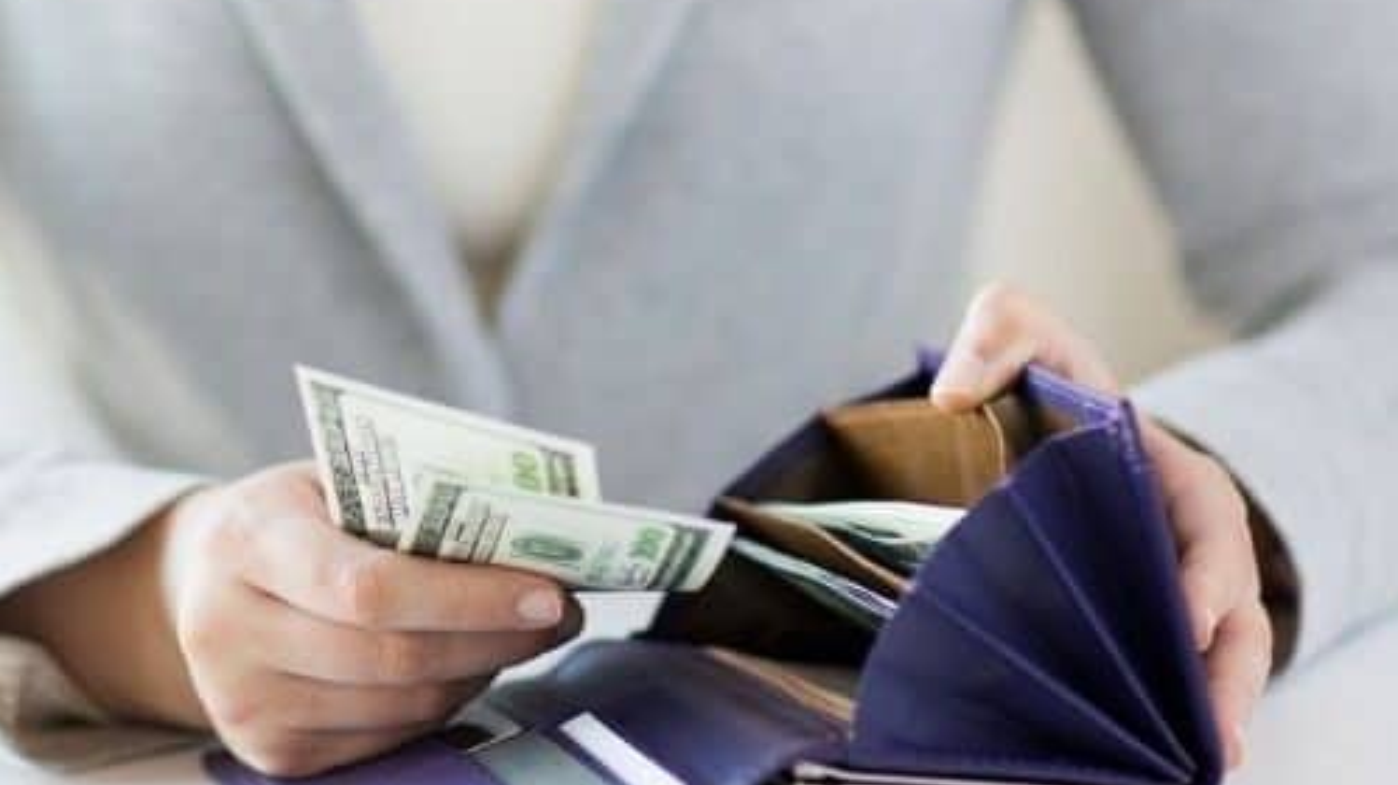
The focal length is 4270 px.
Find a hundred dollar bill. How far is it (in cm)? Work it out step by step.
Location: (564, 536)
Edges: (413, 517), (724, 556)
Apparent size = sqrt((724 - 413)^2 + (556 - 517)^2) = 313 px
True size: about 9.7 cm
Depth = focal length * true size / apparent size = 4270 * 9.7 / 313 = 132.3 cm
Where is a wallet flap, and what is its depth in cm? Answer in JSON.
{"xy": [539, 777], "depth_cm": 130.2}
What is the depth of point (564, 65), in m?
1.960
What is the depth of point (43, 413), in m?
2.063
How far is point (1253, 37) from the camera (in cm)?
194.8
